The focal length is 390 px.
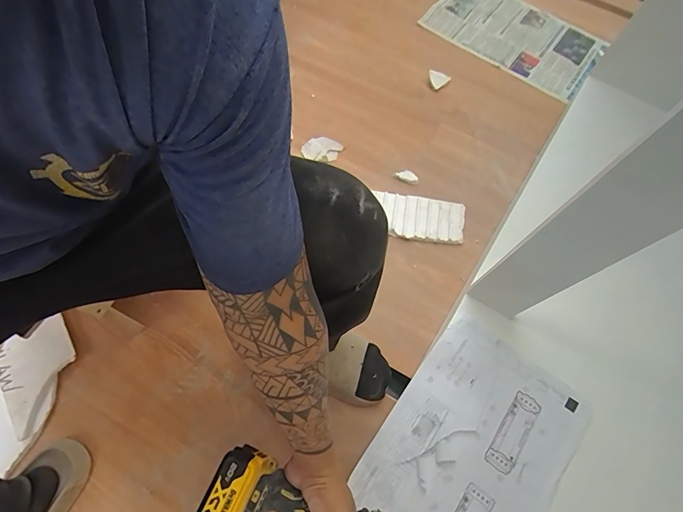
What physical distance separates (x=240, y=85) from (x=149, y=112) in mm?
48

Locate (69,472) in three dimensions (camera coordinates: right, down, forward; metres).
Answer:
(-0.474, 0.376, 0.681)

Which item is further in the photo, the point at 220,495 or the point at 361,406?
the point at 361,406

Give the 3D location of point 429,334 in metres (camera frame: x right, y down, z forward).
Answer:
(0.187, 0.167, 0.831)

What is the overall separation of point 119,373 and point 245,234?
66.5cm

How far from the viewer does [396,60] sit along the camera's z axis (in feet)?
3.818

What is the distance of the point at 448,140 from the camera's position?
40.77 inches

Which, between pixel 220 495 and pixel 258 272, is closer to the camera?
pixel 258 272

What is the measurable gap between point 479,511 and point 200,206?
0.686 metres

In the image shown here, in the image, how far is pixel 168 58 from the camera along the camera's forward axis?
0.182 m

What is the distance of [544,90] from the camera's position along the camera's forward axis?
3.568 ft

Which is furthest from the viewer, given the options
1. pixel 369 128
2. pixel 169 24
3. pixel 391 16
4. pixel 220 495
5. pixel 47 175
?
pixel 391 16

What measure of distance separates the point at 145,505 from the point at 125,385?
8.45 inches

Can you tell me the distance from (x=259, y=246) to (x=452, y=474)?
1.943 ft

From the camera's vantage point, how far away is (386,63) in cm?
116.4

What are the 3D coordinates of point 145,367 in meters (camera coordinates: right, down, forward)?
(-0.388, 0.220, 0.775)

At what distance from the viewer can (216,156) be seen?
0.235 meters

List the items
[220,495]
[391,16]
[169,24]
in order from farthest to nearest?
[391,16] → [220,495] → [169,24]

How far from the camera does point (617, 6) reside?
1.157m

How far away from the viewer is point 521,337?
2.561 ft

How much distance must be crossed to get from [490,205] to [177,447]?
85.0cm

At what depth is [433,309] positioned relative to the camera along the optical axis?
858 millimetres

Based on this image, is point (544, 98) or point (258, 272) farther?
point (544, 98)
